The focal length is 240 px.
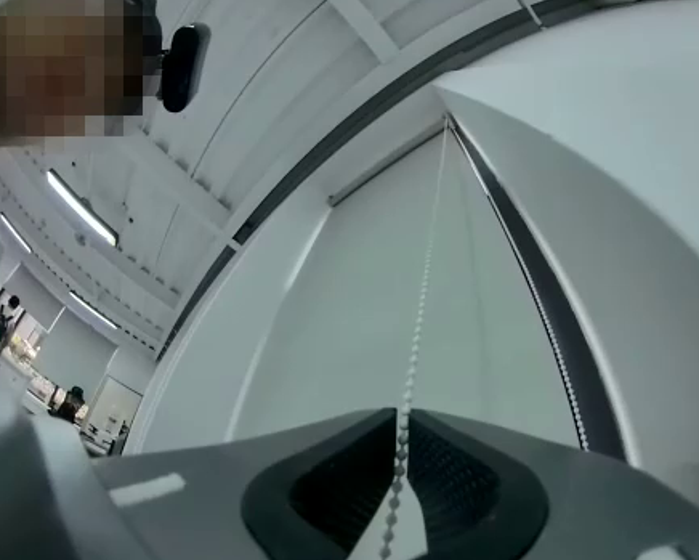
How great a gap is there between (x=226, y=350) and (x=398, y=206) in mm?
625

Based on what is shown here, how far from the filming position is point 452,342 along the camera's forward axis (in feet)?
0.940

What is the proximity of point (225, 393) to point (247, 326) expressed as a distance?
0.660ft

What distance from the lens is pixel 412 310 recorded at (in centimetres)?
37.9

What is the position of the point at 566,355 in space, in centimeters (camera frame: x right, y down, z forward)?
(20.9, 7.3, 16.9)

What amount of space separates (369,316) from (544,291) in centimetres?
30.2

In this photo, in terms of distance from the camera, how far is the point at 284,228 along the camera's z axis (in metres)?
0.990

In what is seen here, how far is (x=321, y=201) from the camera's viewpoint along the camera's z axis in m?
1.233

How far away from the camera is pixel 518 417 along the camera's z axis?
0.571 ft

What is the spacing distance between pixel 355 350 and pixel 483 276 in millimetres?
252

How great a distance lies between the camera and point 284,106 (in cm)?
125.4

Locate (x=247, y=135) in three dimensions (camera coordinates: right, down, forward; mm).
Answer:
(-666, -896, 1421)

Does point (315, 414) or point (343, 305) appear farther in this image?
point (343, 305)

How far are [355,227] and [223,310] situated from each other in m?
0.481

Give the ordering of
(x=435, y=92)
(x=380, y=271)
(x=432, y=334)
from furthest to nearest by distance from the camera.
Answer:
(x=435, y=92) > (x=380, y=271) > (x=432, y=334)

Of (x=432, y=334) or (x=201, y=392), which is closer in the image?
(x=432, y=334)

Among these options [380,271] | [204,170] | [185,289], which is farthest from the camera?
[185,289]

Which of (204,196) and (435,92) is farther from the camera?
(204,196)

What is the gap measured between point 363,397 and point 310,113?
1.452m

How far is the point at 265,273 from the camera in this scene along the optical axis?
83.6 cm

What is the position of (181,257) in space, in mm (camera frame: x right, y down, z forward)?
(-1676, -236, 2298)

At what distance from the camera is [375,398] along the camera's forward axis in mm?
323

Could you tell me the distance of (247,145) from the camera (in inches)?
57.75
